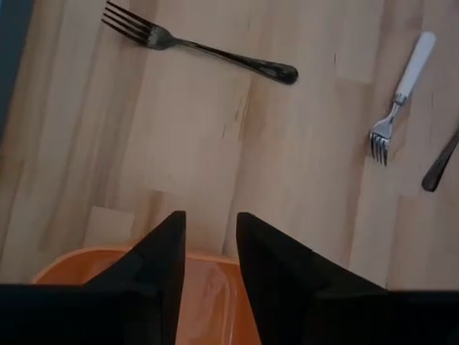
Sliding the handle at column 426, row 44 straight sideways out of the frame, which way is the shorter trip, right or left? Right
If the robot shifts sideways to the camera's right, does it go toward or away from the white-handled fork at column 381, row 134? Toward
Should a person facing the camera turn right to look at the handle at column 426, row 44? No
